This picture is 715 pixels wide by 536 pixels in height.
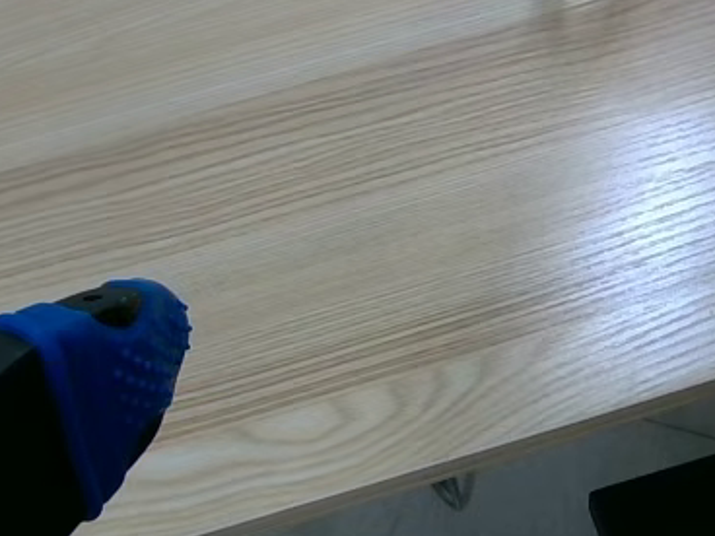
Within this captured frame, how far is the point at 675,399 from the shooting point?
25.1 centimetres

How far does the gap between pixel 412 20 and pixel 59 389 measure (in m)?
0.322

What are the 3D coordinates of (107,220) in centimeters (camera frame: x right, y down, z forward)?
(-10.9, -2.1, 34.6)

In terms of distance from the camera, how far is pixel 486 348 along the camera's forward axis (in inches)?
10.70

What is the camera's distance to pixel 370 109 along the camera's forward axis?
1.142 ft

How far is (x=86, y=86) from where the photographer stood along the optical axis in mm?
400

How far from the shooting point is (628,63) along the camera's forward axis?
0.331 metres

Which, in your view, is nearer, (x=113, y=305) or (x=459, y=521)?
(x=113, y=305)

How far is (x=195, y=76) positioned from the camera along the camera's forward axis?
1.266ft

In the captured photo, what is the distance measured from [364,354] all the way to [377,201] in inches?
2.79

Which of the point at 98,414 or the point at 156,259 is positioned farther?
the point at 156,259

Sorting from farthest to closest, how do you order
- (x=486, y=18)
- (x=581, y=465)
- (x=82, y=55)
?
(x=581, y=465)
(x=82, y=55)
(x=486, y=18)

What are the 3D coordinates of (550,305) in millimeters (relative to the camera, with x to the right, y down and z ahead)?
(71, 14, 275)

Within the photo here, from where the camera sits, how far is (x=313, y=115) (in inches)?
13.91

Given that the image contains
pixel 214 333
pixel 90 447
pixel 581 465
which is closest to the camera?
pixel 90 447

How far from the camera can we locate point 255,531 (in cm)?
26.0

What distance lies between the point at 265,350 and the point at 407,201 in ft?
0.276

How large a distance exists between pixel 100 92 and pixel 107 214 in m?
0.082

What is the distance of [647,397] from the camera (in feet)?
0.814

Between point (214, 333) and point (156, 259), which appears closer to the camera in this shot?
point (214, 333)

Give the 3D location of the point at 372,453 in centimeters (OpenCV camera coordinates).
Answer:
(0.5, 6.3, 26.0)

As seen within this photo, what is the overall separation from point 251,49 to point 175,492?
0.728 ft

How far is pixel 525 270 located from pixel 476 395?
54 mm
